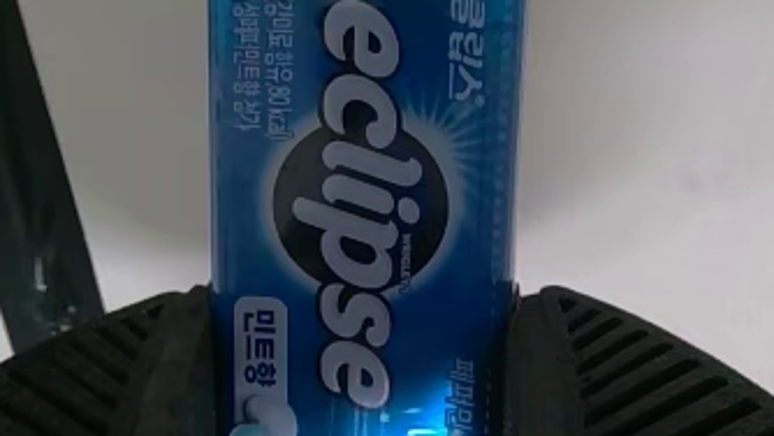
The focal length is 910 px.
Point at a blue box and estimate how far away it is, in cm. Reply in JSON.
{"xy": [367, 24], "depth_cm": 10.1}
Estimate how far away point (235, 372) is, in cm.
11.0
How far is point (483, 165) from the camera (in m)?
0.105
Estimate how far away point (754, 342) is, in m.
0.172
